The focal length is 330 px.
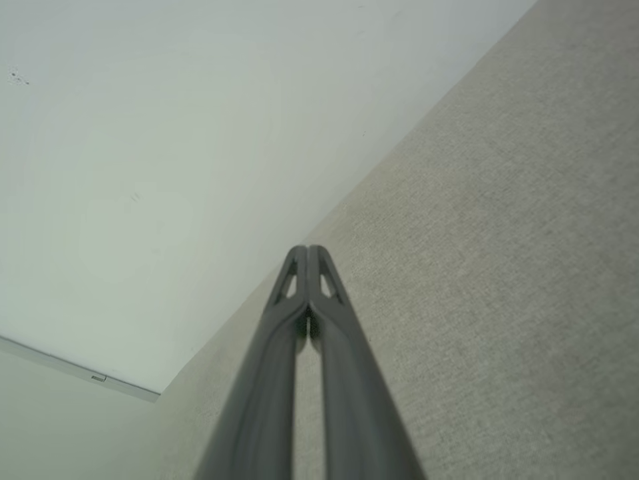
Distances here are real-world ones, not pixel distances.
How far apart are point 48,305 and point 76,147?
0.455 meters

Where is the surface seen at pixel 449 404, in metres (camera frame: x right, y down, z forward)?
(0.069, 0.087, 0.174)

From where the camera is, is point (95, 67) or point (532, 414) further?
point (95, 67)

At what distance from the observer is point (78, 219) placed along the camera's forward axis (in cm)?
65.2

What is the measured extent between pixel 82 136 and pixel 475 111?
0.638 meters

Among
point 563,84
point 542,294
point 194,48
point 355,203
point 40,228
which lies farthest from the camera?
point 40,228

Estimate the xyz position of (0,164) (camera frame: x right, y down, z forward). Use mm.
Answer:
(-618, -147, 579)

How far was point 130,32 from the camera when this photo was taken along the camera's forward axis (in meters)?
0.484

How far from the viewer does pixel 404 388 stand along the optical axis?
199 mm

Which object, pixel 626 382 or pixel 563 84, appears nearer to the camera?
pixel 626 382

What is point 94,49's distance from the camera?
49.4 centimetres

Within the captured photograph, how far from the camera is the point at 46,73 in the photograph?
1.661 feet

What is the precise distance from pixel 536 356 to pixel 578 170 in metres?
0.109

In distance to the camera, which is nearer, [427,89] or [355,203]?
[355,203]

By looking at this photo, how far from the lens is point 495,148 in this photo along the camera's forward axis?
248 mm

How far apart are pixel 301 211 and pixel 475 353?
0.522 metres

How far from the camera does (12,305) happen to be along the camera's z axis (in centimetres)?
76.6

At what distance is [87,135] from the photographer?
56.4 cm

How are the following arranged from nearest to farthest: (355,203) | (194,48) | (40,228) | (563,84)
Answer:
1. (563,84)
2. (355,203)
3. (194,48)
4. (40,228)

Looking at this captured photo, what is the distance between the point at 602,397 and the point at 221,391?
0.378 metres

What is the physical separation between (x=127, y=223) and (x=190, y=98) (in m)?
0.304

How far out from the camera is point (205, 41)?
499 millimetres

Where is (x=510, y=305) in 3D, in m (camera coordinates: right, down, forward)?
(0.102, 0.035, 0.177)
